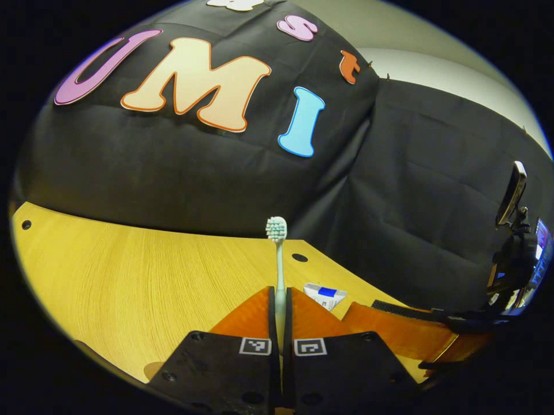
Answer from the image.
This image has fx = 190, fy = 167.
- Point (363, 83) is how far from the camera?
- It's 681 millimetres away.
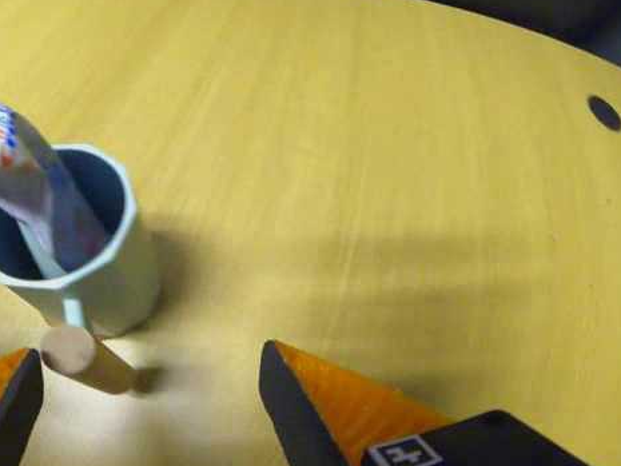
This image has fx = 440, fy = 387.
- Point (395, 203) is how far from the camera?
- It's 287 millimetres away.
